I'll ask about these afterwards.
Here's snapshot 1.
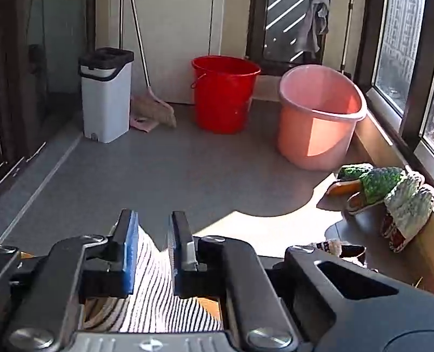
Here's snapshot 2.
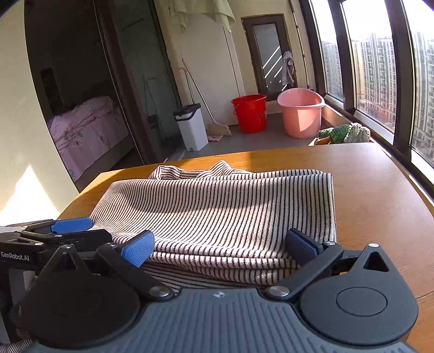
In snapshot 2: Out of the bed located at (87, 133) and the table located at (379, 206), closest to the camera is the table.
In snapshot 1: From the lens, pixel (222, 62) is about 7 feet away.
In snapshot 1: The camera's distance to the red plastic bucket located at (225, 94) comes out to 6 feet.
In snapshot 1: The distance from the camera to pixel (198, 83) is 6 feet.
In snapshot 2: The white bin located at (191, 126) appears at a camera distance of 5 feet.
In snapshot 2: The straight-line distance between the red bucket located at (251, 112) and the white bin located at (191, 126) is 2 feet.
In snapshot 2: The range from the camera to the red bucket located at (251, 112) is 6 feet.
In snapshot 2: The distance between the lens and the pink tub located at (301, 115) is 5 feet.
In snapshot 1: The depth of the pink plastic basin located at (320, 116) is 5 feet.
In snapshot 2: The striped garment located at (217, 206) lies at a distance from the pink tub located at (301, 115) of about 5 feet.
